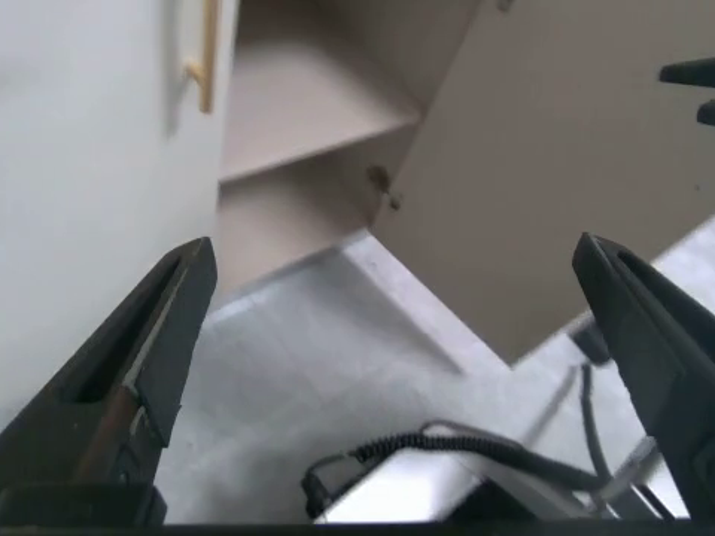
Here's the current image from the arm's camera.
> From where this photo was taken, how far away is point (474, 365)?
Close to 104.1 cm.
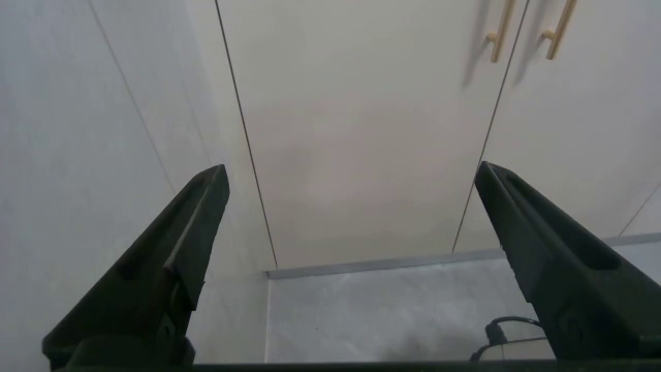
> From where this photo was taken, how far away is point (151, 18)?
Close to 26.6 cm.
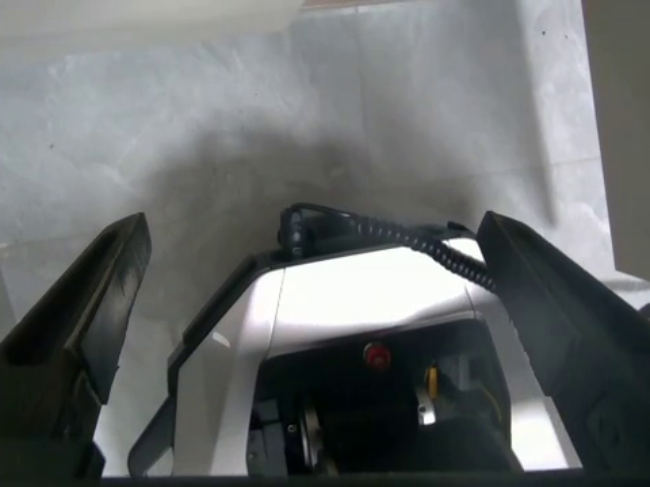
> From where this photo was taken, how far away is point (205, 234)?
Close to 64.2 cm.
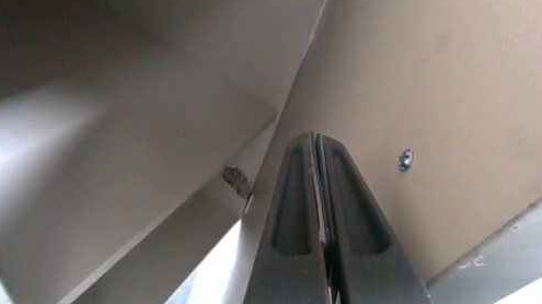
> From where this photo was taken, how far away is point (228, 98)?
Close to 50.2 cm.
